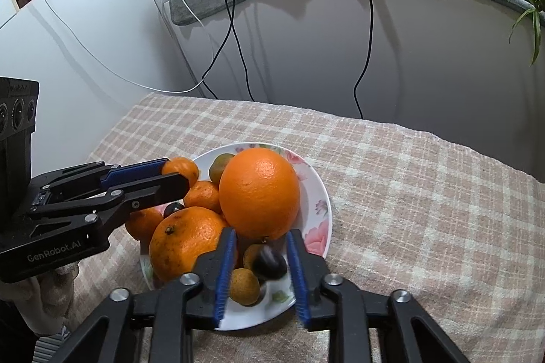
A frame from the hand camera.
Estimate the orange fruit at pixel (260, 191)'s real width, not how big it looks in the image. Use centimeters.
6.0
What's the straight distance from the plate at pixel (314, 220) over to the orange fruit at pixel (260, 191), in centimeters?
5.2
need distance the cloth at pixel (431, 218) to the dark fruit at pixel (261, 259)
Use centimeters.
15.7
